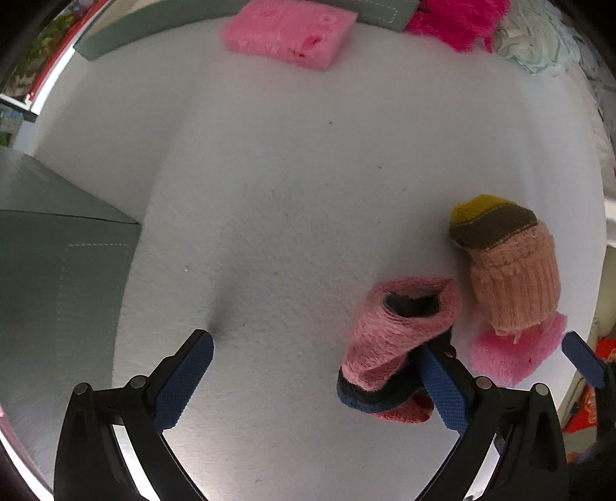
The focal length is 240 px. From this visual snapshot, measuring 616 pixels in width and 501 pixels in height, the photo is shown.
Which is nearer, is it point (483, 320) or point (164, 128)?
point (164, 128)

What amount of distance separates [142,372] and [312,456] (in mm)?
123

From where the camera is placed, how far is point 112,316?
97 mm

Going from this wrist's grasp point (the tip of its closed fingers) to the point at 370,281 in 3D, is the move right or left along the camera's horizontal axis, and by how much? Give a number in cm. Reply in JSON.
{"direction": "right", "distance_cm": 3.0}

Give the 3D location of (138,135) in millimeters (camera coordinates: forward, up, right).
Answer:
(96, 76, -101)

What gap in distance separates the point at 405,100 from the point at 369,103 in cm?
2.6

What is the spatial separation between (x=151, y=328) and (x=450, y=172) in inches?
7.56

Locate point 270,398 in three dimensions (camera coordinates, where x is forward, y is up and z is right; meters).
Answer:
(0.116, -0.074, -0.022)

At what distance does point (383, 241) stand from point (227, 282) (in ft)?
0.258

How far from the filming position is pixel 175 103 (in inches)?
3.81

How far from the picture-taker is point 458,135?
112mm

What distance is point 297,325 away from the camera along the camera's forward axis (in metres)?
0.114

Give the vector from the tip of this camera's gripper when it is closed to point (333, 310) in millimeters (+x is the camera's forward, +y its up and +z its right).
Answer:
(-16, 12, 12)

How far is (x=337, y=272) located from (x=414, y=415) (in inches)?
3.42

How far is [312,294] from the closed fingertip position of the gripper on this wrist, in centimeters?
2.7

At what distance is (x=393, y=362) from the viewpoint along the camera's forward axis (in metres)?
0.089

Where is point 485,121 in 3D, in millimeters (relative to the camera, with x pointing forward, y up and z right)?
(113, 104, 127)

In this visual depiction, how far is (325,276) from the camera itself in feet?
0.369

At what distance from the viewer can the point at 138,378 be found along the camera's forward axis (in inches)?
2.40

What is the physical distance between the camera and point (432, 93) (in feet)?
0.355

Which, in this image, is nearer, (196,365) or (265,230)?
(196,365)

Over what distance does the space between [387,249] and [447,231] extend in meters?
0.040

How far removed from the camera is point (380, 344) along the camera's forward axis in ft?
0.284

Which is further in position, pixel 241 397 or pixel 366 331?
pixel 241 397

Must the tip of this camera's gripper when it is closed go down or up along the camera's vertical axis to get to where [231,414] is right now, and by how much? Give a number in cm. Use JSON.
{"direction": "down", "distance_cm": 5.4}
